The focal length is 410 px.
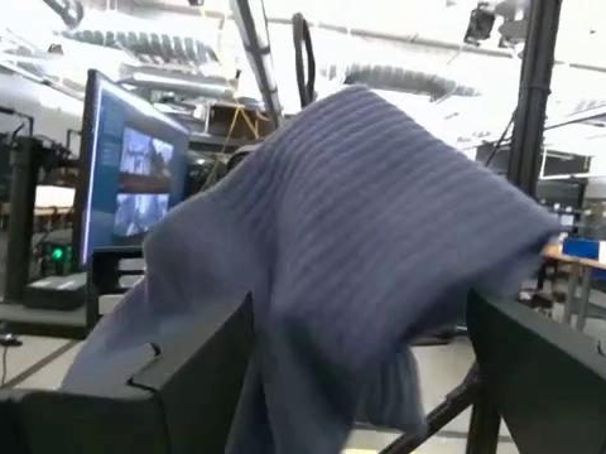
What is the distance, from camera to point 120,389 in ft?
0.192

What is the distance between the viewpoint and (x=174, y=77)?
185.80 inches

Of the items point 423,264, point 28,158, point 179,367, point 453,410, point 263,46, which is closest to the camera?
point 179,367

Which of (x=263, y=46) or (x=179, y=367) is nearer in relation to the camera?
(x=179, y=367)

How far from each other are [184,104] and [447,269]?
5.201 metres

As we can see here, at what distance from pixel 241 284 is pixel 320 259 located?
0.026 meters

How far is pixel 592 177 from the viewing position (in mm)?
4668

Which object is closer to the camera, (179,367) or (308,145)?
(179,367)

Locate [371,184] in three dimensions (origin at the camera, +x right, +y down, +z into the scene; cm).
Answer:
(1.9, -1.1, 11.1)

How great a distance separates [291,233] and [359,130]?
0.036m

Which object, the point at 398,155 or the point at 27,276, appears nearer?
the point at 398,155

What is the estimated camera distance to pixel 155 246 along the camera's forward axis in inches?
4.92

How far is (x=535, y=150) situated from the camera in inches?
22.81

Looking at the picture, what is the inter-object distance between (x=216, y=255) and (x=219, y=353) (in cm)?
4.3

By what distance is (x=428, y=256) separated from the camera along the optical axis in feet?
0.331

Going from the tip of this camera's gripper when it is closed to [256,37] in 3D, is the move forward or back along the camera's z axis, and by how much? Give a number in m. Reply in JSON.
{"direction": "forward", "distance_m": 2.788}

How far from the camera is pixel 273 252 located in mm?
117

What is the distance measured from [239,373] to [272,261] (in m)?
0.033

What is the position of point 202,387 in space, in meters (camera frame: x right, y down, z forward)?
(-0.018, 0.029, 0.074)

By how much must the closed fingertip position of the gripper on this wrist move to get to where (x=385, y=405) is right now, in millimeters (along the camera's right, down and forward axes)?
(8, 29, 2)

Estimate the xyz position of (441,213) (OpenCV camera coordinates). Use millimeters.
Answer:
(36, -3, 105)

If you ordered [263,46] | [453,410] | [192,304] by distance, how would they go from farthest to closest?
[263,46] > [453,410] > [192,304]

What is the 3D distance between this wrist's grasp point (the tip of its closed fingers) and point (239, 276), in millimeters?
34

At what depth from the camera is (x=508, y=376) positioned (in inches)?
3.33

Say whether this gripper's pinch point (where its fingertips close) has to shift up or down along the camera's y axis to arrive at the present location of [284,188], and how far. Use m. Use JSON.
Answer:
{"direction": "up", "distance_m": 0.031}

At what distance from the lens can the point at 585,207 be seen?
15.405 ft

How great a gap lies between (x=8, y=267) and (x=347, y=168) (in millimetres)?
1126
